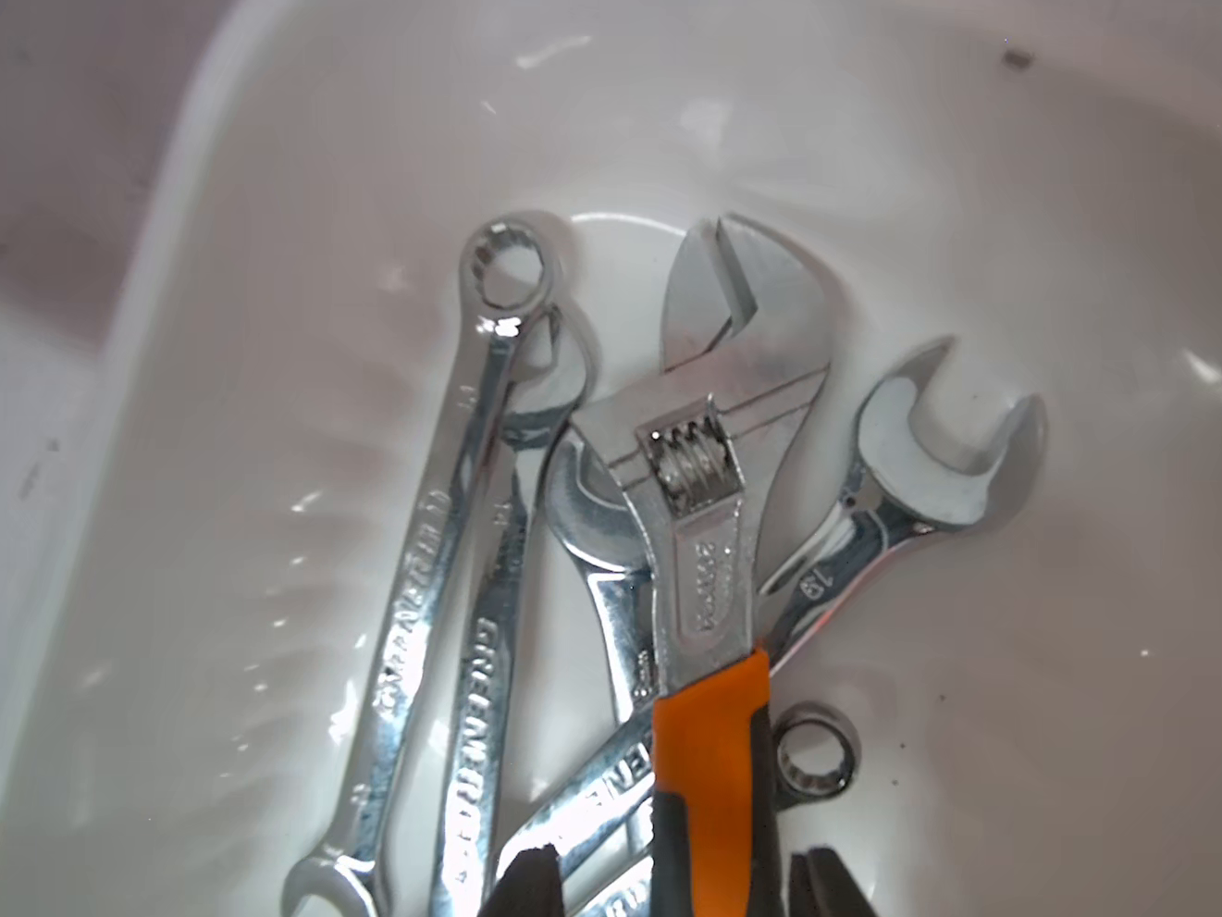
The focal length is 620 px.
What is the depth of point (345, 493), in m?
0.150
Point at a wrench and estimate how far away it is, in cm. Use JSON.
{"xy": [339, 873], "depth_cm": 15.4}
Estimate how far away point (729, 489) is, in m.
0.140
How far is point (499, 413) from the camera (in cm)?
14.5
